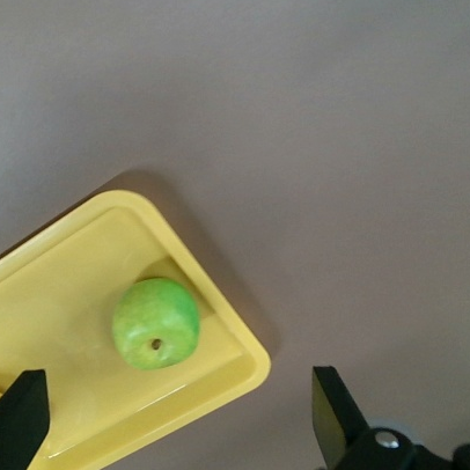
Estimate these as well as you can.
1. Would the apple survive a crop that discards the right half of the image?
Yes
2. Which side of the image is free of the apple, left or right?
Right
